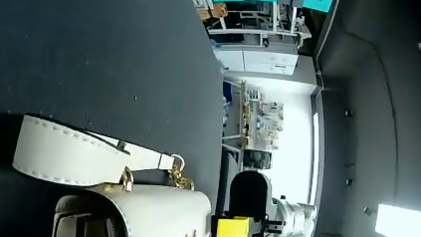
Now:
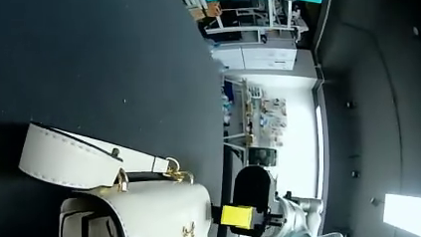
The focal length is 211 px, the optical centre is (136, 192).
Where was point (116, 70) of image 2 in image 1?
[123, 64]
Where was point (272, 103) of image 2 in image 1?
[269, 106]
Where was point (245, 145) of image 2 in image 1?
[240, 147]
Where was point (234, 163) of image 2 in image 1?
[230, 165]
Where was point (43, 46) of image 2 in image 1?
[48, 32]
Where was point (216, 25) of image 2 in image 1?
[219, 26]
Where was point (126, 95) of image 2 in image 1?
[131, 90]
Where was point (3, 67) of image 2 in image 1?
[4, 52]
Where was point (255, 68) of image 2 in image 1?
[255, 71]
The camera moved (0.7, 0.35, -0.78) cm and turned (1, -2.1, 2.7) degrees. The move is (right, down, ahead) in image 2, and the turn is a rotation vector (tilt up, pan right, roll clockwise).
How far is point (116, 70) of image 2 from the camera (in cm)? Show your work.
Same point in image 1: (123, 64)
Lens distortion: too large to triangulate
Depth by eye ~ 16.6 cm
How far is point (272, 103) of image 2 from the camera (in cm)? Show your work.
Same point in image 1: (269, 106)
Lens distortion: too large to triangulate
Depth by eye ~ 331.1 cm
